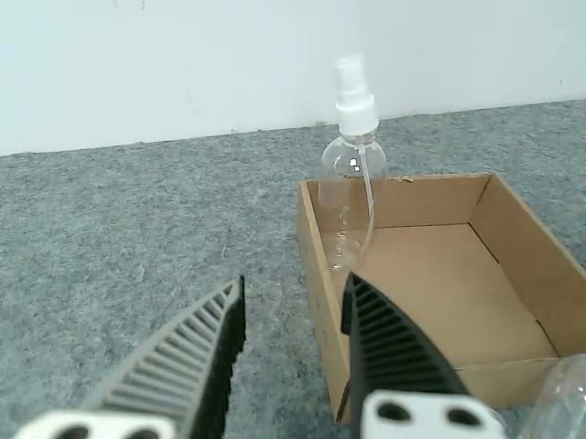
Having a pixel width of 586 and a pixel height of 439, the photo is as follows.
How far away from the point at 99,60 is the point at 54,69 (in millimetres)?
49

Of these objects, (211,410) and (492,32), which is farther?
(492,32)

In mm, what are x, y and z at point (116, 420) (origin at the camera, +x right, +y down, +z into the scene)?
(-30, 34, 71)

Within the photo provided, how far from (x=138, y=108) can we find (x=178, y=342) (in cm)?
46.6

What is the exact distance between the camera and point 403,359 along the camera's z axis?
0.300 feet

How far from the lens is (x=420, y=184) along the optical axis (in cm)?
35.8

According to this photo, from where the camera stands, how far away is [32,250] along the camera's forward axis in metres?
0.365

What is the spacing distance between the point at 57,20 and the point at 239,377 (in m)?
0.403

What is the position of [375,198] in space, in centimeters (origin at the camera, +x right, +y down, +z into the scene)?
(6.5, -2.0, 32.2)

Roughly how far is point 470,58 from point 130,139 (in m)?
0.452

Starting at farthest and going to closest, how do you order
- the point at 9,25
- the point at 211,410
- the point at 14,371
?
the point at 9,25, the point at 14,371, the point at 211,410

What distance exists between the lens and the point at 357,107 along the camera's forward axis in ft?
0.856

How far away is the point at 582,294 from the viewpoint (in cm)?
26.6

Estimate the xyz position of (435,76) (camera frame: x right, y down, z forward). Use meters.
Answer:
(0.190, -0.196, 0.552)

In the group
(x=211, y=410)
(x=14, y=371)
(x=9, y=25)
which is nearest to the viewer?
(x=211, y=410)

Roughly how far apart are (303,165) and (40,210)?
0.271 metres

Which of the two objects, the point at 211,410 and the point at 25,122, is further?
the point at 25,122

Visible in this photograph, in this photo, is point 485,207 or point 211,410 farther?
point 485,207

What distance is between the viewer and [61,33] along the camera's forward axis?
0.433 metres

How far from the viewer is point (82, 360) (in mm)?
285

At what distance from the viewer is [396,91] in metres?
0.556

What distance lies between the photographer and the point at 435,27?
0.508m

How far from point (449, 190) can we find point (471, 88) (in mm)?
284
